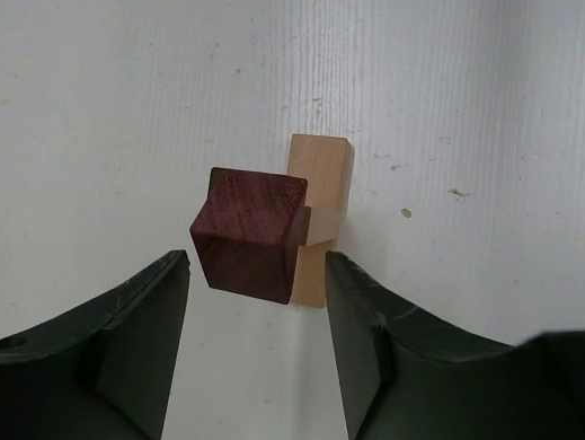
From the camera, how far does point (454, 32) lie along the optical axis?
8.97 inches

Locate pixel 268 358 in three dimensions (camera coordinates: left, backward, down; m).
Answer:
(0.014, -0.252, 0.079)

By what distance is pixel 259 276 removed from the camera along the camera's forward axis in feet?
0.44

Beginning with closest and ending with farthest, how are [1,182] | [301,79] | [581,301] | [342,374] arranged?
[342,374] < [581,301] < [301,79] < [1,182]

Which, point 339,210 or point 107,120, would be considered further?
point 107,120

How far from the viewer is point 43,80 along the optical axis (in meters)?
0.29

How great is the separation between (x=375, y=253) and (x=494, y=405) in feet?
0.64

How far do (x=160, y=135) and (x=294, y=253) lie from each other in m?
0.17

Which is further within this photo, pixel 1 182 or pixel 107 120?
pixel 1 182

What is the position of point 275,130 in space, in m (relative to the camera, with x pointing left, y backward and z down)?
(0.010, -0.251, -0.051)

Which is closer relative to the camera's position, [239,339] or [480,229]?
[480,229]

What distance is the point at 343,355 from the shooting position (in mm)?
115

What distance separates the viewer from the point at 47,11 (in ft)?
0.95

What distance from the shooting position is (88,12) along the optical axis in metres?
0.28

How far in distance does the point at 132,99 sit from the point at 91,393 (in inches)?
9.33

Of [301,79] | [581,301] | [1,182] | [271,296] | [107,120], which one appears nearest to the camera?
[271,296]

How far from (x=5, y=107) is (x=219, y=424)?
26.0 centimetres

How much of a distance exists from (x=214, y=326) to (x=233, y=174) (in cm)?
14.2

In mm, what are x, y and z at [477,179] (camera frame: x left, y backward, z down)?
(-93, -225, -20)

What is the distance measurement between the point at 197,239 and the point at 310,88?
0.14m

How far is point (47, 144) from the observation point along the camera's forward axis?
0.952 feet

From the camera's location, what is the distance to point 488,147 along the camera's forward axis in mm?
224

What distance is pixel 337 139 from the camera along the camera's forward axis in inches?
9.05
